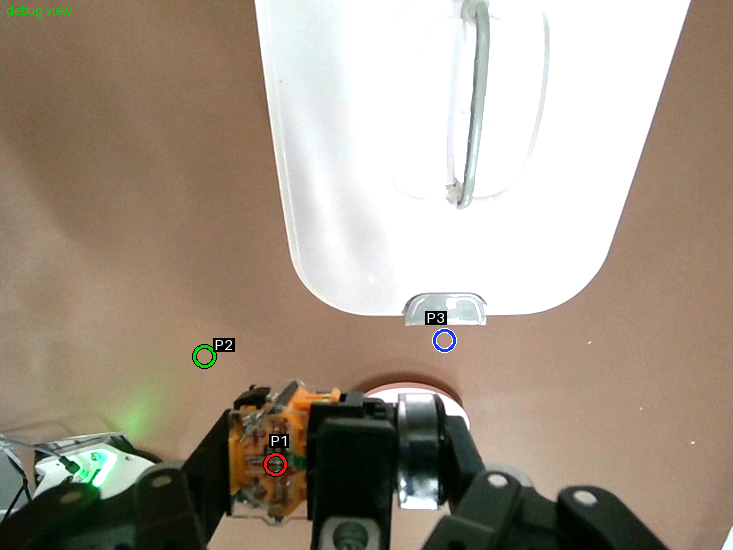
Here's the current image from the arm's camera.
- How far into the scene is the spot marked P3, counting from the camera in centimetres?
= 56.7
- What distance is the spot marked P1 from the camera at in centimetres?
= 12.6
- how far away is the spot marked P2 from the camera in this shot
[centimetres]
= 58.7
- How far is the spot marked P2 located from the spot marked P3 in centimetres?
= 31.7
